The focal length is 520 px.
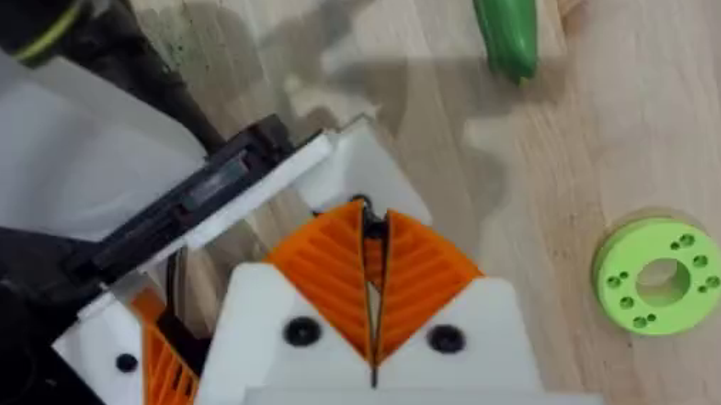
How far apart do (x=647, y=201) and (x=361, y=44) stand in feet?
0.778

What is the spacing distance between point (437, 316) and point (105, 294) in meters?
0.157

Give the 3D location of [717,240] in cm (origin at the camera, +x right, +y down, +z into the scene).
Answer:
(26.3, 2.8, 38.5)

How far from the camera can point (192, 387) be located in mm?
251

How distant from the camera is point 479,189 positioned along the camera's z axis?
388 mm

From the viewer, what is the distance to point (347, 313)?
152mm

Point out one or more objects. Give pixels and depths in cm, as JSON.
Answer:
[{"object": "lime-green disc", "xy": [660, 274], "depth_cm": 39.3}]

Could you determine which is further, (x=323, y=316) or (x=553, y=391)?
(x=553, y=391)

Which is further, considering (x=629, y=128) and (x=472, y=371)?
(x=629, y=128)

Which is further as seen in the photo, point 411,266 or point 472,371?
point 411,266

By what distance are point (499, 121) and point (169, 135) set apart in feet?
0.840

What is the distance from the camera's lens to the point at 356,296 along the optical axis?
0.161 meters

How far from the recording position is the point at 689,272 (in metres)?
0.373

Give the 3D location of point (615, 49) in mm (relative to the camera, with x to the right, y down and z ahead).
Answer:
(175, -106, 358)

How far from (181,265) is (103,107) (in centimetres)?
28.8

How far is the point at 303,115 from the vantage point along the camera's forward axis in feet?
1.262

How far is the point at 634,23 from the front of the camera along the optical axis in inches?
13.89

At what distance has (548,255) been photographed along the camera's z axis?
0.396m
